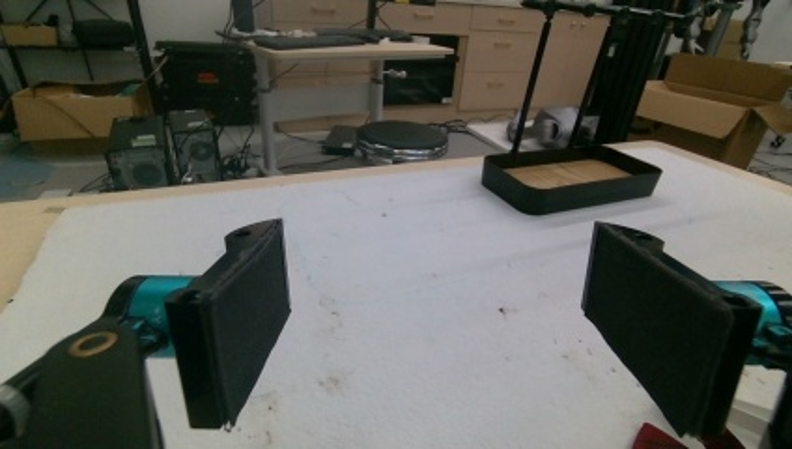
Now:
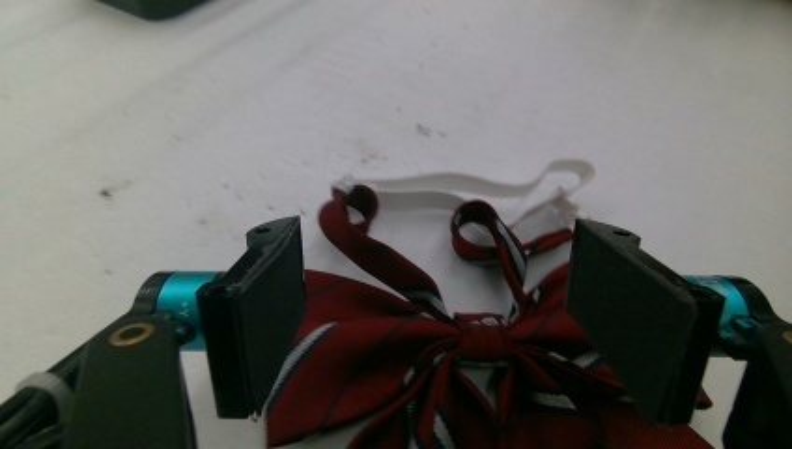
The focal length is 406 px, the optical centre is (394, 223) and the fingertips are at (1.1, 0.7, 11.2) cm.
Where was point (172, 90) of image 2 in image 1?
[539, 262]
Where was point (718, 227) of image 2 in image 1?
out of view
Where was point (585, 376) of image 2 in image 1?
out of view
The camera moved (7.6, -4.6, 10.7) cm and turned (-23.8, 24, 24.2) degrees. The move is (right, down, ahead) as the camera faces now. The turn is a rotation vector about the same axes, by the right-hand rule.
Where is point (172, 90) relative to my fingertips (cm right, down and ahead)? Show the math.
In image 1: (539, 262)
Lens distortion: small
Corrected for the turn = (539, 262) rotated by (23.8, -24, -24.2) degrees = (336, 65)
Parallax in x = 336 - 172 = 164 px
Pixels from centre = 336 - 394 = -58 px
Depth = (focal length × move right - pixels from centre × move ahead) / parallax = (406 × 7.6 - (-58) × 10.7) / 164 = (3085.6 - (-620.6)) / 164 = 3706.2 / 164 = 22.6 cm
Right of the camera = (x - centre x) × depth / focal length = (172 - 394) × 22.6 / 406 = -12.4 cm
Down from the camera = (y - centre y) × depth / focal length = (90 - 223) × 22.6 / 406 = -7.4 cm
From the fingertips = (right, down, depth) - fingertips = (-12.4, -7.4, 22.6) - (1.1, 0.7, 11.2) = (-13.5, -8.1, 11.4) cm
Between the fingers? no
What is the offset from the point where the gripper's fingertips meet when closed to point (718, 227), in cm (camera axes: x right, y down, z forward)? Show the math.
In image 1: out of view, so can't triangulate
Depth ≈ 16.7 cm
Right of the camera ≈ 13.5 cm
Down from the camera ≈ 0.2 cm
From the fingertips = (right, down, depth) - fingertips = (13.5, 0.2, 16.7) - (1.1, 0.7, 11.2) = (12.4, -0.5, 5.5) cm
Between the fingers? no
